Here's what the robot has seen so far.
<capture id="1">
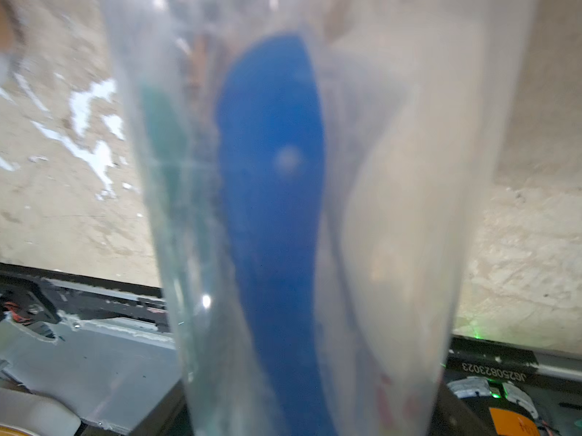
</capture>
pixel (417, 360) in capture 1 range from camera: 20 cm
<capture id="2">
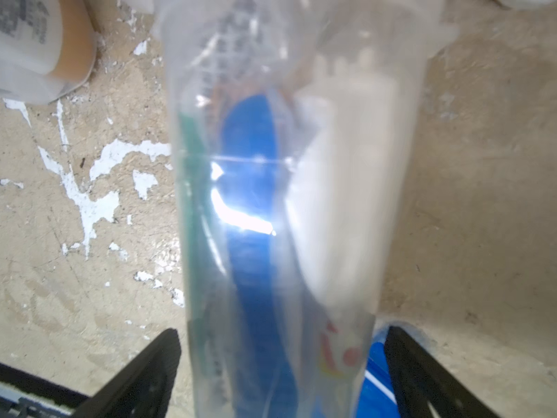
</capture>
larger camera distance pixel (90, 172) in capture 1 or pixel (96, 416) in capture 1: Pixel (96, 416) in capture 1
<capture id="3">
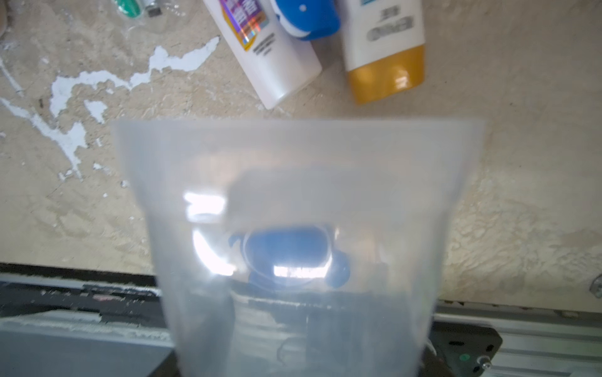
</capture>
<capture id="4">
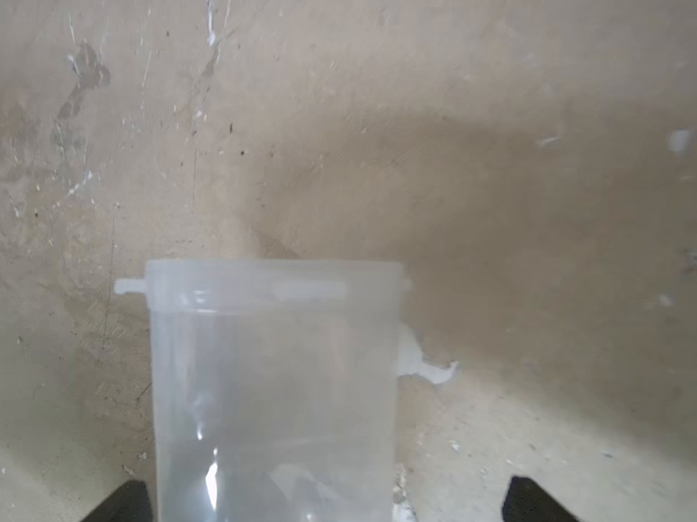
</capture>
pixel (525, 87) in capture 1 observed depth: 10 cm
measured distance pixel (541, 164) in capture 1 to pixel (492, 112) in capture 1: 4 cm
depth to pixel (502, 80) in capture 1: 10 cm
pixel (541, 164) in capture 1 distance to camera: 11 cm
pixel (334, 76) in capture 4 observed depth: 17 cm
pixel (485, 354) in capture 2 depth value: 13 cm
